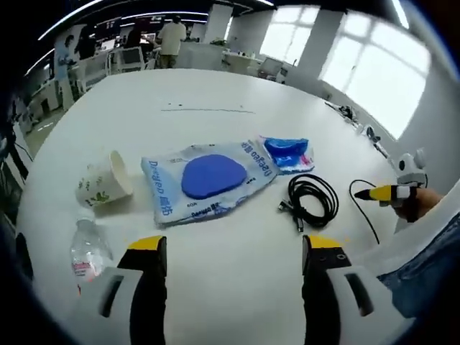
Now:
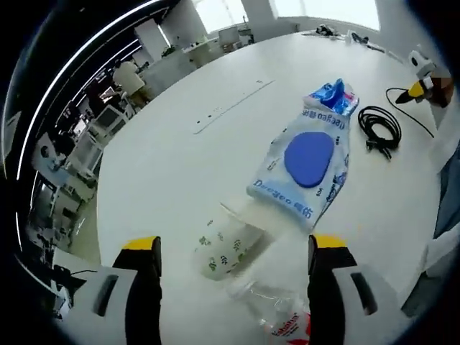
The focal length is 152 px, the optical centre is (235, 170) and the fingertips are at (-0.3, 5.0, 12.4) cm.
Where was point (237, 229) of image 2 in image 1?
[106, 170]
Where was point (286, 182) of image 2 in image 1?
[174, 179]
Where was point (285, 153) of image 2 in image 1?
[194, 160]
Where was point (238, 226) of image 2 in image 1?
[107, 168]
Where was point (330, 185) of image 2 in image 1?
[205, 207]
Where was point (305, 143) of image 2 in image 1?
[218, 163]
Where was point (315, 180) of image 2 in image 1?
[196, 194]
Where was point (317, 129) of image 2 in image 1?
[239, 161]
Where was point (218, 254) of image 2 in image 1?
[87, 178]
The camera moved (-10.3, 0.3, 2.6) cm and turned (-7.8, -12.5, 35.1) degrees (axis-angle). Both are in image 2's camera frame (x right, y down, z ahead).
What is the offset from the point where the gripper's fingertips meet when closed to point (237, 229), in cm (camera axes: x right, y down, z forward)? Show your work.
Same point in image 1: (106, 170)
Lens distortion: too large to triangulate
Estimated depth ≈ 13.8 cm
Right of the camera ≈ 0.2 cm
Down from the camera ≈ 5.7 cm
From the fingertips = (right, down, depth) - fingertips = (0.2, 5.7, 13.8) - (-0.3, 5.0, 12.4) = (0.5, 0.7, 1.4) cm
Between the fingers? maybe
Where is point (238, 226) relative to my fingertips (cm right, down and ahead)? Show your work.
Same point in image 1: (107, 168)
Lens distortion: too large to triangulate
Estimated depth ≈ 13.8 cm
Right of the camera ≈ 0.3 cm
Down from the camera ≈ 5.3 cm
From the fingertips = (right, down, depth) - fingertips = (0.3, 5.3, 13.8) - (-0.3, 5.0, 12.4) = (0.6, 0.3, 1.4) cm
Between the fingers? maybe
